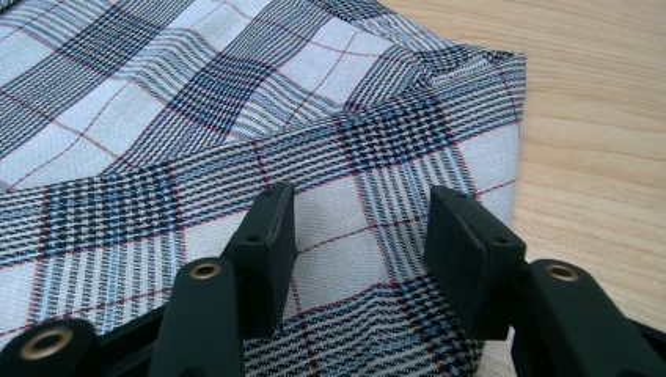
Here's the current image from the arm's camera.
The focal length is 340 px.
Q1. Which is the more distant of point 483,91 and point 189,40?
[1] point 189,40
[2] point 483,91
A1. 1

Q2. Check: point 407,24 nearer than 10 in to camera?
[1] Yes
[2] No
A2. 1

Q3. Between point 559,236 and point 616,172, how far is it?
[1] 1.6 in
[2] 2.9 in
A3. 1

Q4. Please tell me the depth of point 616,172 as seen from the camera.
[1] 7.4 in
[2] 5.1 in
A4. 2

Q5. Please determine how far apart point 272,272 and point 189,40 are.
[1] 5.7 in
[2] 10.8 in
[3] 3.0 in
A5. 1

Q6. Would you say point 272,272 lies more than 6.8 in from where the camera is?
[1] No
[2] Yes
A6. 1

